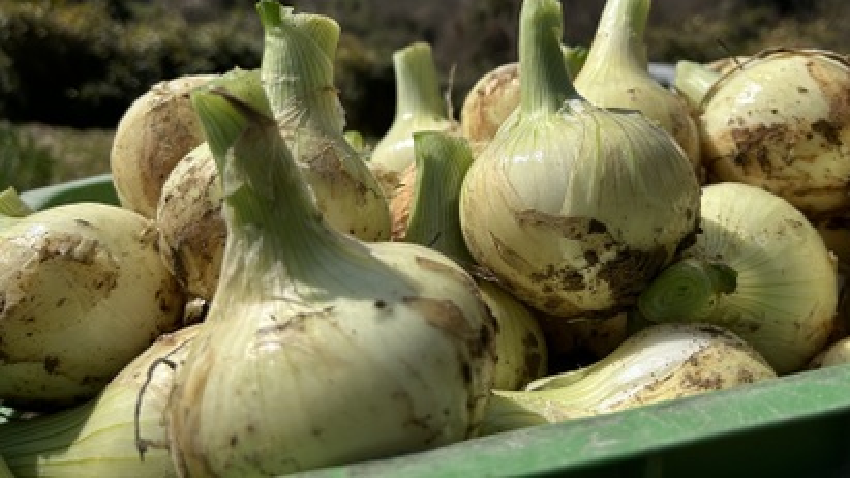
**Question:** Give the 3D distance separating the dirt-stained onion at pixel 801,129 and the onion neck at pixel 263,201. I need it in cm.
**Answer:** About 25 centimetres

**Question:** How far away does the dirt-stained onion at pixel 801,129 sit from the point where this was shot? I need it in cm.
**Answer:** About 65 centimetres

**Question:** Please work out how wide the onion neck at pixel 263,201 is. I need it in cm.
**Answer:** About 3 centimetres

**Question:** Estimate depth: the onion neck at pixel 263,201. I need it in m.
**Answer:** About 0.49 metres

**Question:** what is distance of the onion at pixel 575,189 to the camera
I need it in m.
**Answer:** About 0.55 metres

